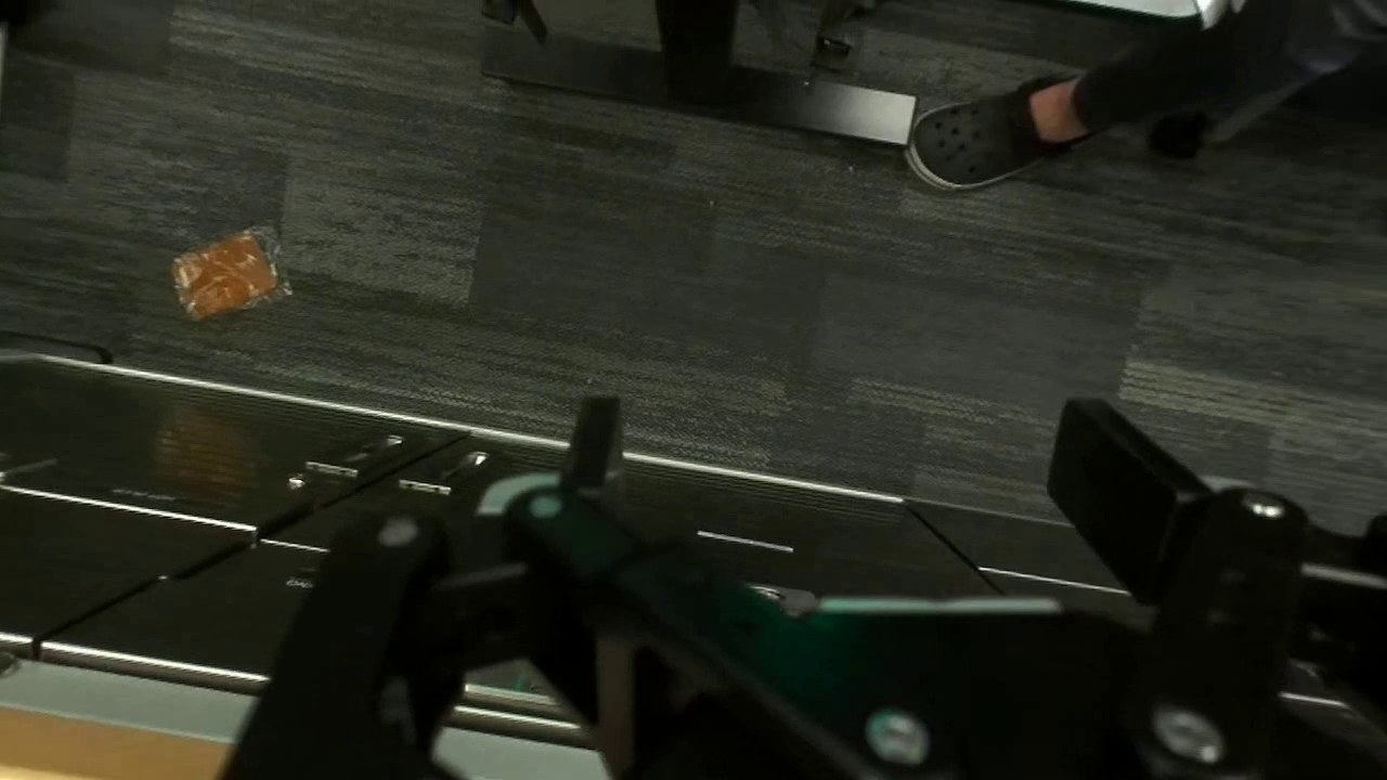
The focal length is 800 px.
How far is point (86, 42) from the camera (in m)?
1.335
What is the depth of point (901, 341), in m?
1.340
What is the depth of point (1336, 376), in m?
1.320
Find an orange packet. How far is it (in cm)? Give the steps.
Location: (227, 274)
Endpoints: (177, 291), (276, 259)
Apparent span = √((276 - 177)² + (291 - 259)²) = 104 px
True span ≈ 18.0 cm
Distance from the camera = focal length × true span / apparent span = 800 × 18.0 / 104 = 138.5 cm
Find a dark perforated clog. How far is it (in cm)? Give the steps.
Location: (969, 141)
Endpoints: (972, 101), (996, 183)
Apparent span = √((996 - 972)² + (183 - 101)²) = 85 px
True span ≈ 13.2 cm
Distance from the camera = focal length × true span / apparent span = 800 × 13.2 / 85 = 124.2 cm
